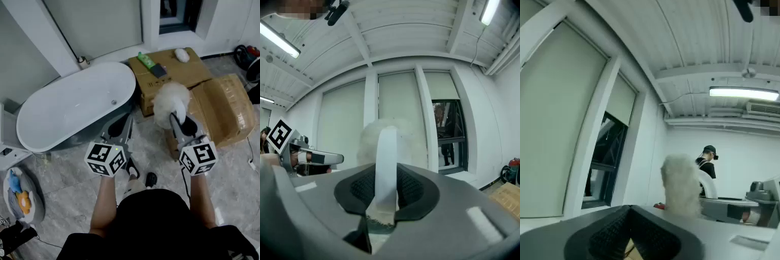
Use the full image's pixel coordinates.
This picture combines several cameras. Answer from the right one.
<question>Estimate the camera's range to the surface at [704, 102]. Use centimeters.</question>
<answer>268.6 cm</answer>
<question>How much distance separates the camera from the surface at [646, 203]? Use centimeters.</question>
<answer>223.9 cm</answer>
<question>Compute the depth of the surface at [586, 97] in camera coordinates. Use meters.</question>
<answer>1.231 m</answer>
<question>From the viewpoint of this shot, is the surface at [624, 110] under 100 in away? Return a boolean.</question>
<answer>True</answer>
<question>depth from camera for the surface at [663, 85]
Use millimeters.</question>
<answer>2455 mm</answer>
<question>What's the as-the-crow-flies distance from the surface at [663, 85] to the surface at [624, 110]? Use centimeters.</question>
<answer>108.4 cm</answer>
